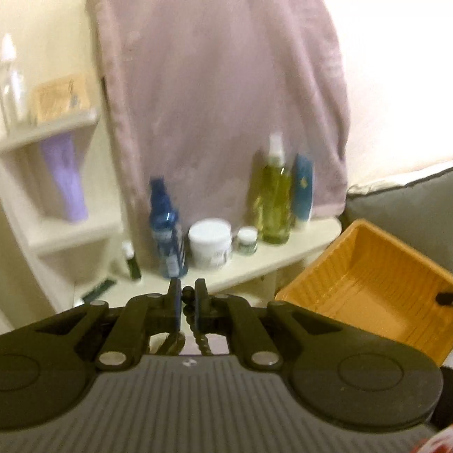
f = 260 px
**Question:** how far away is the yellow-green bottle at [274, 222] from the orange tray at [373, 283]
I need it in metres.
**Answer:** 0.213 m

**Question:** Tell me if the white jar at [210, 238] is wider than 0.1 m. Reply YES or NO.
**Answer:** NO

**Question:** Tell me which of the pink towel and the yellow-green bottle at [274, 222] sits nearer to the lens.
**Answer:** The pink towel

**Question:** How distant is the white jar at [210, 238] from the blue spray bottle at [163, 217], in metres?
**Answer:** 0.073 m

